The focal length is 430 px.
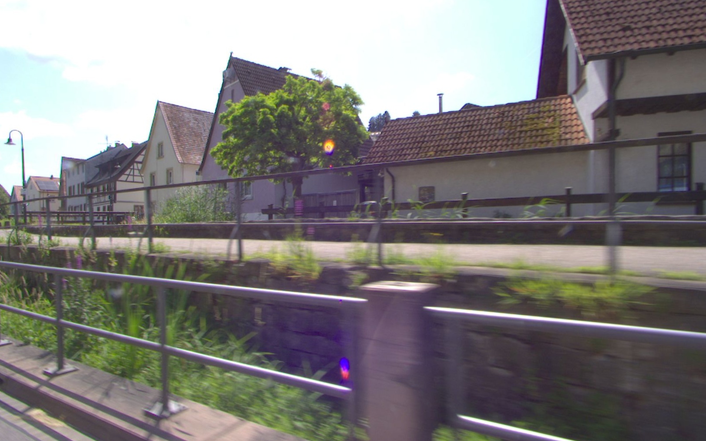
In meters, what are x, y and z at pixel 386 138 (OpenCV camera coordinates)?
(1.19, -2.83, 15.42)

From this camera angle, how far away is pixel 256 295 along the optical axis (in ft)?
15.9

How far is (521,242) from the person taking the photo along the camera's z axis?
626cm

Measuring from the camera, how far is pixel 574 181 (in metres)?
12.3

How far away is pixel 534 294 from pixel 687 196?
8.58m

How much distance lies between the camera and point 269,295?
4.71 meters

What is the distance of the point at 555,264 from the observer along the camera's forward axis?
12.2 ft

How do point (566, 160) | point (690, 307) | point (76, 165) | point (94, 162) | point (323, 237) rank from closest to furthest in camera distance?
point (690, 307)
point (323, 237)
point (566, 160)
point (94, 162)
point (76, 165)

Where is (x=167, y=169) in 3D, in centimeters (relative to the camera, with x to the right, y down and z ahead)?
(-1769, -463, 3988)

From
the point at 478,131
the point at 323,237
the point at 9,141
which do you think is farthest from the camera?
the point at 9,141

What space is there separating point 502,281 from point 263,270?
2562 mm

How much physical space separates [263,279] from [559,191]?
10.4m

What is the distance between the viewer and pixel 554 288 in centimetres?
316

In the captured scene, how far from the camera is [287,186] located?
918 inches

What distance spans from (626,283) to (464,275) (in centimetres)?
111

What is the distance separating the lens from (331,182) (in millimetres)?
25560

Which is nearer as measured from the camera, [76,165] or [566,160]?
[566,160]

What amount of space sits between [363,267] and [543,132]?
1044cm

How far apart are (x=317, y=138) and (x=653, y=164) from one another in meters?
9.80

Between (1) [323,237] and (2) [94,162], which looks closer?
(1) [323,237]

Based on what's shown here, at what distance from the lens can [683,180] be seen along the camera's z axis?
36.8ft

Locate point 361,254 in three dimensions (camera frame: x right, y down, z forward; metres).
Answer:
(0.08, 0.34, 4.39)

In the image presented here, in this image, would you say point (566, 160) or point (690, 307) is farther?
point (566, 160)
